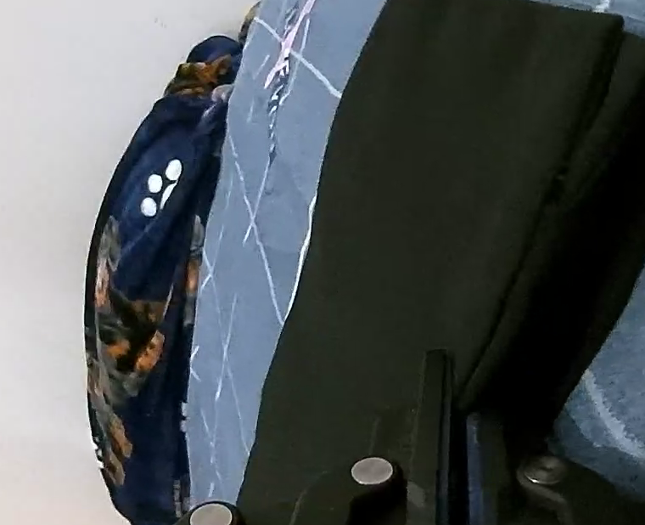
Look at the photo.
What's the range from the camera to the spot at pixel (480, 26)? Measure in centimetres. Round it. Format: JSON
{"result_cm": 13}
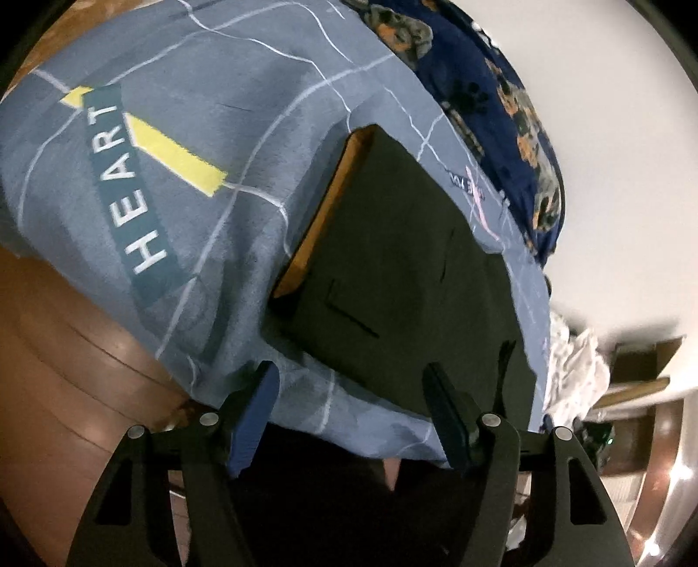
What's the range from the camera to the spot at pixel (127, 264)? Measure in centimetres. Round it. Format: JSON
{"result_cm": 9}
